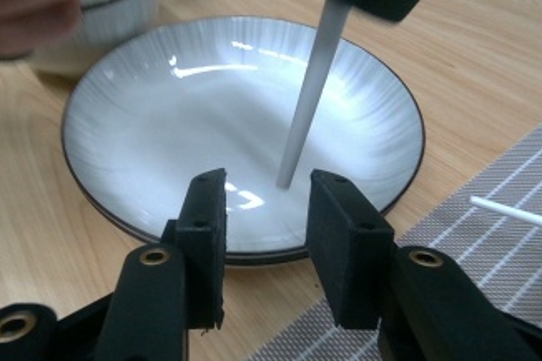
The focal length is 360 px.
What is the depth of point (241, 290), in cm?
16.2
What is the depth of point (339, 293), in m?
0.079
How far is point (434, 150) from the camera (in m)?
0.220
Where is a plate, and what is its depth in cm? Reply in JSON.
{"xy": [130, 117], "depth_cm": 21.2}
